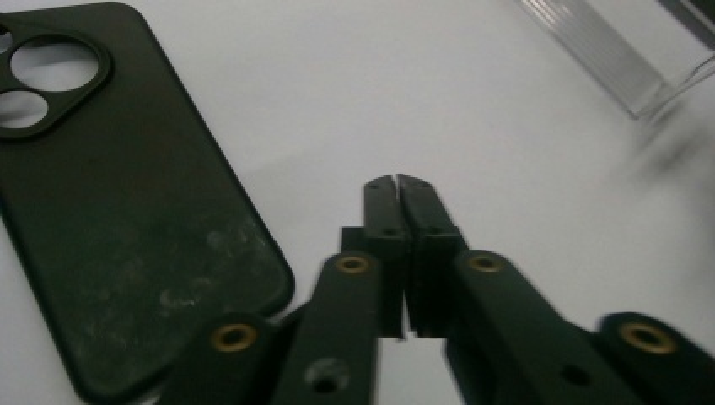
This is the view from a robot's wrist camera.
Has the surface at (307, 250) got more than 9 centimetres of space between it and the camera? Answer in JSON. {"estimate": true}
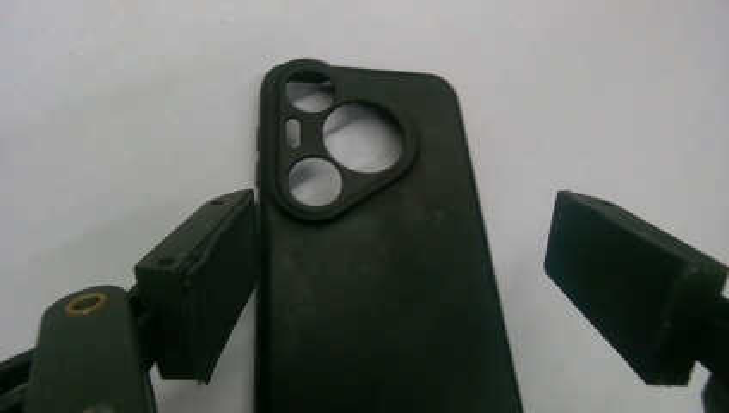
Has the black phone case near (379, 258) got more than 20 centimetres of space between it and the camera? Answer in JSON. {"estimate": false}
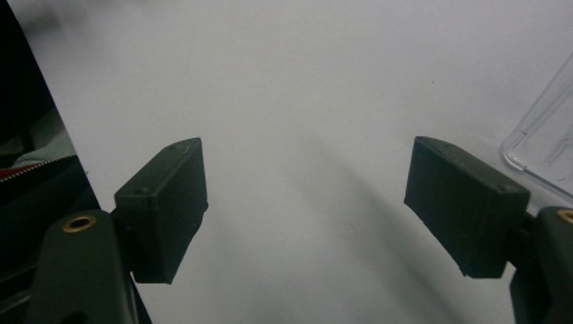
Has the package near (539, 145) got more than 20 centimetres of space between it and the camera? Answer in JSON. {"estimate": false}
